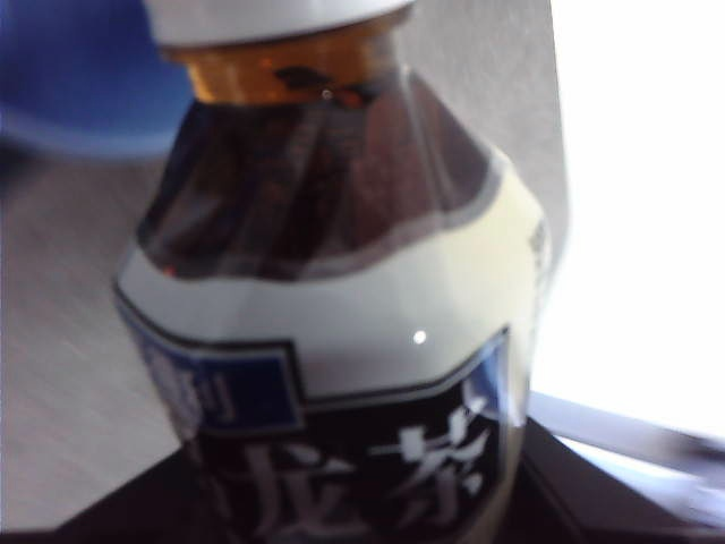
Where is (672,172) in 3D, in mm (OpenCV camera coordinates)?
(380, -123, 648)

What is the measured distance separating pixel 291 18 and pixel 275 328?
0.04 meters

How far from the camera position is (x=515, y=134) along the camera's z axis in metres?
0.56

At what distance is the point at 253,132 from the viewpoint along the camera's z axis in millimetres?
63

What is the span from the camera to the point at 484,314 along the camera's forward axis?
0.20 meters

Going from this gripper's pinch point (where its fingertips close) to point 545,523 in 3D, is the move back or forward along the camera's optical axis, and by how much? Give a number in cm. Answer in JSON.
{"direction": "back", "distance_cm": 4.8}

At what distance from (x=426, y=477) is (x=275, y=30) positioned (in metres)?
0.06

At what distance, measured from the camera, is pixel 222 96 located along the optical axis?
0.221ft

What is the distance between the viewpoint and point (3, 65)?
167 millimetres

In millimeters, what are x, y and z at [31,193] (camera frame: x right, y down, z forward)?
(-121, -27, 182)

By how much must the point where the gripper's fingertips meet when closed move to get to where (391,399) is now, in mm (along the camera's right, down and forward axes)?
(1, -16, -69)

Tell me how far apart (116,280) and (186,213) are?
175 mm

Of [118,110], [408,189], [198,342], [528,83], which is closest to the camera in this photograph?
[198,342]

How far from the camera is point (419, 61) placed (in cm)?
38.0

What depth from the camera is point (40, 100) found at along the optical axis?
177mm

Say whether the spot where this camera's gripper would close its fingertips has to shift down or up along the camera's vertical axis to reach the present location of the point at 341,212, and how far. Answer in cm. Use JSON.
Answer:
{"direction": "up", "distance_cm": 3.7}

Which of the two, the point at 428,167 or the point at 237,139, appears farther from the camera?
the point at 428,167

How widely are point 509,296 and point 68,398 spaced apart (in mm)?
188

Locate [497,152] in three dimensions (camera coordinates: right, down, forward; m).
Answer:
(0.130, -0.121, 0.526)

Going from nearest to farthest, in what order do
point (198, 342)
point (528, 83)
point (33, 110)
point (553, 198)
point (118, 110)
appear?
point (198, 342), point (33, 110), point (118, 110), point (528, 83), point (553, 198)

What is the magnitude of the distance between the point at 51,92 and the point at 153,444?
0.16 meters

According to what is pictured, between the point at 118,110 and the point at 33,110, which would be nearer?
the point at 33,110

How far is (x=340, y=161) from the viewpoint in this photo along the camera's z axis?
64 mm

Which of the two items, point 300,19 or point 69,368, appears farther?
point 69,368

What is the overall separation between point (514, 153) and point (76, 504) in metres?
0.51

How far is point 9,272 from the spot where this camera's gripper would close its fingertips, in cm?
14.5

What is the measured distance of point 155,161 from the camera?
21.5cm
